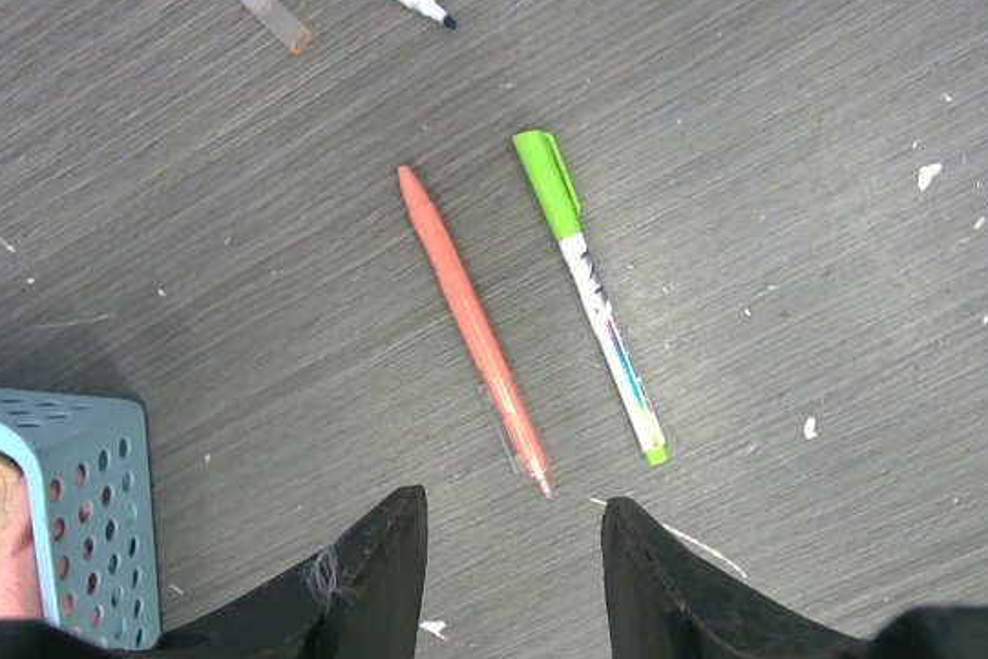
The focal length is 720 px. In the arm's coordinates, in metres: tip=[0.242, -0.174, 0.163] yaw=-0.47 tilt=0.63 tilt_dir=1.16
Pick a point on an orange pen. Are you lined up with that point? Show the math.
Orange pen: pixel (420, 210)
Going straight down, the gripper lands at: (527, 366)
Error right in the picture ≈ -0.042 m
Error up in the picture ≈ 0.062 m
Picture right, in the arm's axes = (cos(yaw), sin(yaw)) = (cos(-0.47), sin(-0.47)) = (0.892, -0.453)
Picture up, in the arm's axes = (-sin(yaw), cos(yaw)) = (0.453, 0.892)
Move = error right × picture right + error up × picture up = -0.042 × (0.892, -0.453) + 0.062 × (0.453, 0.892) = (-0.009, 0.074) m
Goal = tip + move = (0.242, -0.174) + (-0.009, 0.074) = (0.233, -0.100) m
Length of the move = √((-0.009)² + 0.074²) = 0.075 m
Lined up (within 0.02 m)? 0.075 ≥ 0.02, so no
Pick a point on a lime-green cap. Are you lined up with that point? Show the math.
Lime-green cap: pixel (536, 146)
Going straight down, the gripper lands at: (527, 366)
Error right in the picture ≈ 0.002 m
Error up in the picture ≈ 0.084 m
Picture right, in the arm's axes = (cos(yaw), sin(yaw)) = (cos(-0.47), sin(-0.47)) = (0.892, -0.453)
Picture up, in the arm's axes = (-sin(yaw), cos(yaw)) = (0.453, 0.892)
Move = error right × picture right + error up × picture up = 0.002 × (0.892, -0.453) + 0.084 × (0.453, 0.892) = (0.040, 0.074) m
Goal = tip + move = (0.242, -0.174) + (0.040, 0.074) = (0.282, -0.100) m
Length of the move = √(0.040² + 0.074²) = 0.084 m
Lined up (within 0.02 m)? 0.084 ≥ 0.02, so no
